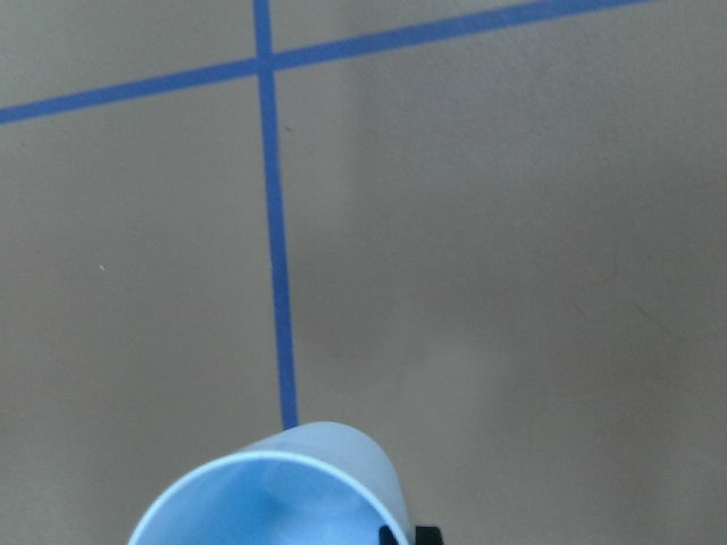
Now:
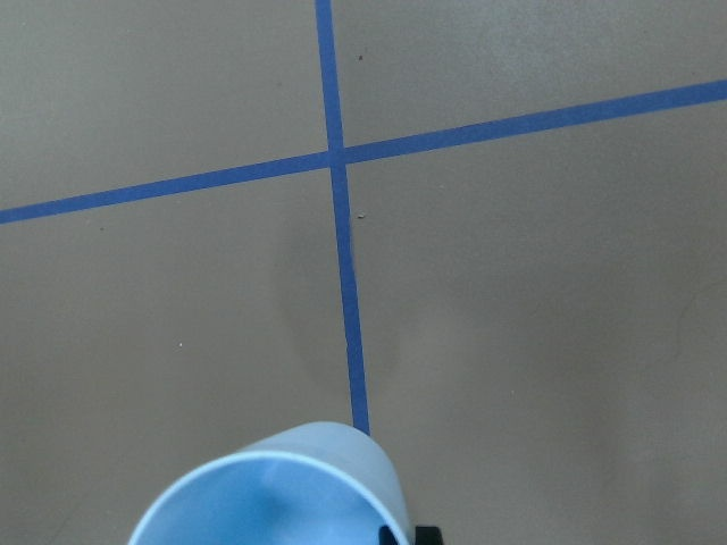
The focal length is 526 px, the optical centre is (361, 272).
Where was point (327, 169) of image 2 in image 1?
[254, 77]
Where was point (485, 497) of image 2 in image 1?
[408, 427]
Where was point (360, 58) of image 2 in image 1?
out of view
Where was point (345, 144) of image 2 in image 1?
[274, 49]
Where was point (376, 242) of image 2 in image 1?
[304, 156]
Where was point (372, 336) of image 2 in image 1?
[296, 257]
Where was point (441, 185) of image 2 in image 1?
[373, 93]
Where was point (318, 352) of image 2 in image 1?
[241, 274]
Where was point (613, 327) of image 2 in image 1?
[547, 246]
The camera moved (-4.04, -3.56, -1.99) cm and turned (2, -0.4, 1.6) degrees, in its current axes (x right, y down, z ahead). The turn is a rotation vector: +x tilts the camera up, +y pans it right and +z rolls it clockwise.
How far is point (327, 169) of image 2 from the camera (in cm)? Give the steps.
Same point in image 1: (254, 77)
Lens distortion: small
With the camera's turn undone = (254, 77) rotated by (-2, 0.4, -1.6) degrees = (254, 101)
Disparity in x = 254 - 327 = -73 px
Pixels from centre = 254 - 361 = -107 px
Depth = (focal length × move right - pixels from centre × move ahead) / disparity = (526 × (-4.04) - (-107) × (-1.99)) / (-73) = (-2125.04 - 212.93) / (-73) = -2337.97 / (-73) = 32.0 cm
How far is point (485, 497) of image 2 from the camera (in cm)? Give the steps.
Same point in image 1: (408, 427)
Lens distortion: small
With the camera's turn undone = (408, 427) rotated by (-2, 0.4, -1.6) degrees = (417, 446)
Disparity in x = 417 - 485 = -68 px
Pixels from centre = 417 - 361 = 56 px
Depth = (focal length × move right - pixels from centre × move ahead) / disparity = (526 × (-4.04) - 56 × (-1.99)) / (-68) = (-2125.04 - (-111.44)) / (-68) = -2013.6 / (-68) = 29.6 cm
